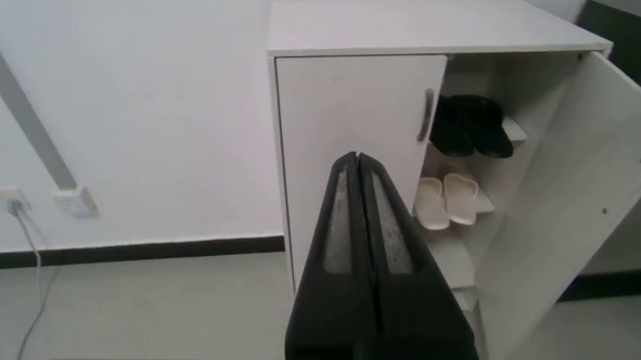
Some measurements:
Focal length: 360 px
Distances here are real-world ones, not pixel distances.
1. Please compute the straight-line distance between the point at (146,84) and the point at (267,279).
roughly 59.0 centimeters
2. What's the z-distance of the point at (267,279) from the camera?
Close to 101.6 centimeters.
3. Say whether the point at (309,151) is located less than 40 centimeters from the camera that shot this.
no
